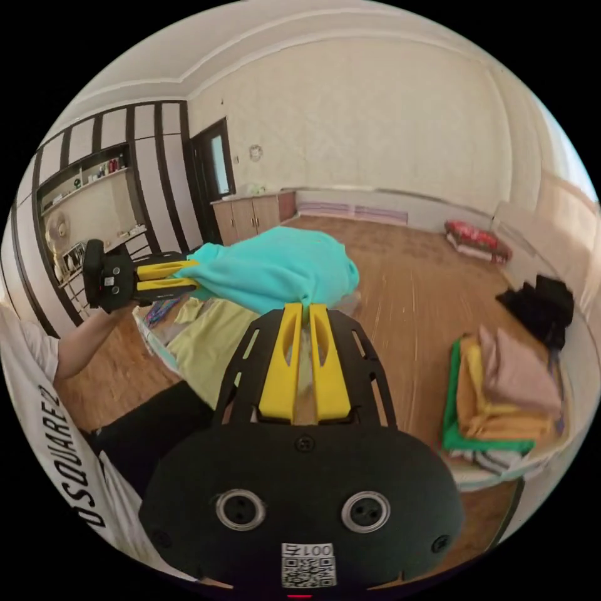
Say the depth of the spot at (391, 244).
about 1195mm
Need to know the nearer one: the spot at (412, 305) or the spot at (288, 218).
the spot at (412, 305)
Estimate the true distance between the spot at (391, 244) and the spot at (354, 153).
about 1230mm
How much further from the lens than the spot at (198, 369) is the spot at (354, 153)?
about 1023mm
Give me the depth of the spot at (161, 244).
about 2391mm
